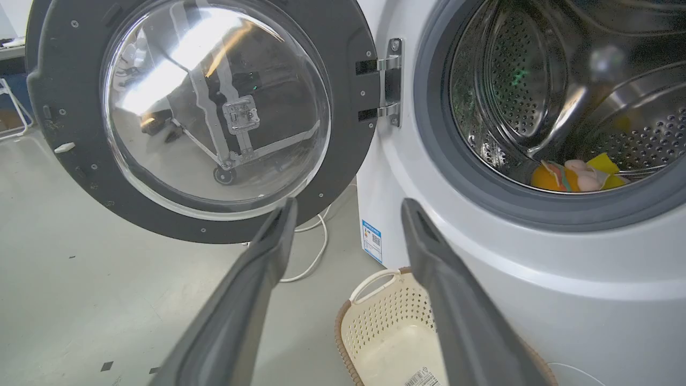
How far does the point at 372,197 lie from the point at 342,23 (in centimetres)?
34.6

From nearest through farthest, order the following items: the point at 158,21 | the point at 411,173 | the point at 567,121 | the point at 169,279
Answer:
the point at 158,21 < the point at 411,173 < the point at 567,121 < the point at 169,279

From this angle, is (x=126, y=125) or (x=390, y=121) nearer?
(x=126, y=125)

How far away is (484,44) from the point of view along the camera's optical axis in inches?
24.93

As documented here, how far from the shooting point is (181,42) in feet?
0.931

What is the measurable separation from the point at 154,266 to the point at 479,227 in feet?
2.896

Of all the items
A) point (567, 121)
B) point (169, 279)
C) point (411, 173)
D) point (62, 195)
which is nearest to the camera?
point (411, 173)

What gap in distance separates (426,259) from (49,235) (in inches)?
57.59

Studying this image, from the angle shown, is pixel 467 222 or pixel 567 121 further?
pixel 567 121

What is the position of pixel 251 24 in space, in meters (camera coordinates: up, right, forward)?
(0.182, -0.098, 0.280)

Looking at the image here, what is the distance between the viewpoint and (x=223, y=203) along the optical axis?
0.361 m

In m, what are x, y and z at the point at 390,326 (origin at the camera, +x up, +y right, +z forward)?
(-0.284, 0.104, 0.554)

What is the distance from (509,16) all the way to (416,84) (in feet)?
1.269

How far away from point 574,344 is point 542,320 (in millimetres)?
44

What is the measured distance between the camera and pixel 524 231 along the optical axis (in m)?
0.359

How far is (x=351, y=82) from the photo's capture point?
39.6 centimetres

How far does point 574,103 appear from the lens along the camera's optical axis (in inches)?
21.31

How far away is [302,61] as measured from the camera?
0.296 m

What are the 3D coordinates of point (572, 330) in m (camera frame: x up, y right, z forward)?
(-0.185, 0.310, 0.336)

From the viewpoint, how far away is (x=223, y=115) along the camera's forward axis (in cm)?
31.6

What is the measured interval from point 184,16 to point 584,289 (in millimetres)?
565

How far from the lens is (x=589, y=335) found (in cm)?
31.8

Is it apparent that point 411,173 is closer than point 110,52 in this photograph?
No
